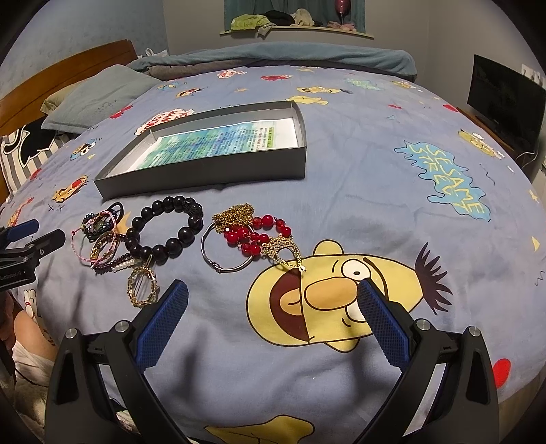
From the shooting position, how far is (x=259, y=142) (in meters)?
0.29

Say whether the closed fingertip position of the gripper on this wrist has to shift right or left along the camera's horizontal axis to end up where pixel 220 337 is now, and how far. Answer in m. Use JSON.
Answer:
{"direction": "left", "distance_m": 0.037}

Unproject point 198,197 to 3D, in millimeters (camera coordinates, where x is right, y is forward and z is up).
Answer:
(-77, 215, 28)

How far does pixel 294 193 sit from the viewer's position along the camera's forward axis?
198mm

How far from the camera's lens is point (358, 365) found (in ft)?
0.34

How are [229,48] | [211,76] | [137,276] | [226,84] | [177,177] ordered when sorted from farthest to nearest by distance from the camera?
[229,48]
[211,76]
[226,84]
[177,177]
[137,276]

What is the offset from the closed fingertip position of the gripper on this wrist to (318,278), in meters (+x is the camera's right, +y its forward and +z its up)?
(0.034, 0.018, -0.003)

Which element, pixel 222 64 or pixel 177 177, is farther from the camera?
pixel 222 64

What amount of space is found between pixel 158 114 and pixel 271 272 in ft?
1.94

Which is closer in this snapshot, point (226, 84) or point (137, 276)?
point (137, 276)

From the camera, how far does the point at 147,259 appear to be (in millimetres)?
162

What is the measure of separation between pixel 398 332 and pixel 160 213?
0.23 meters

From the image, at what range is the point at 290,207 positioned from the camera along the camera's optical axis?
0.612ft

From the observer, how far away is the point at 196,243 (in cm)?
17.6

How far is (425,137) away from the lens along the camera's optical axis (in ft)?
0.94

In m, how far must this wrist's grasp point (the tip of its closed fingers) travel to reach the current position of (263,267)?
0.03

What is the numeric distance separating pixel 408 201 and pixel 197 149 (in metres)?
0.30

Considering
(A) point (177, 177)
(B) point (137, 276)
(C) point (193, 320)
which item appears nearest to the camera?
(C) point (193, 320)

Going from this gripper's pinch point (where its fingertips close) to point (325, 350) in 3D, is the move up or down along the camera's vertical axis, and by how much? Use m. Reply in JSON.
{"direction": "down", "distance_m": 0.046}

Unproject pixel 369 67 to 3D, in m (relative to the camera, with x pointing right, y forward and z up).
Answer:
(0.537, 0.814, 0.852)

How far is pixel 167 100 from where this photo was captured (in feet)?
2.04

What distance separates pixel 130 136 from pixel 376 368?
61.3 cm

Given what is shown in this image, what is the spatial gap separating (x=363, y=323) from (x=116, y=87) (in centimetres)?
132.4

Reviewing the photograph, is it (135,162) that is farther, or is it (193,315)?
(135,162)

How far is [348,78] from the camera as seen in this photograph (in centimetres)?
64.8

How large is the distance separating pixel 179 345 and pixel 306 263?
11.7 cm

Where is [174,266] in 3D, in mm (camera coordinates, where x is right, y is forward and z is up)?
(-82, 165, -37)
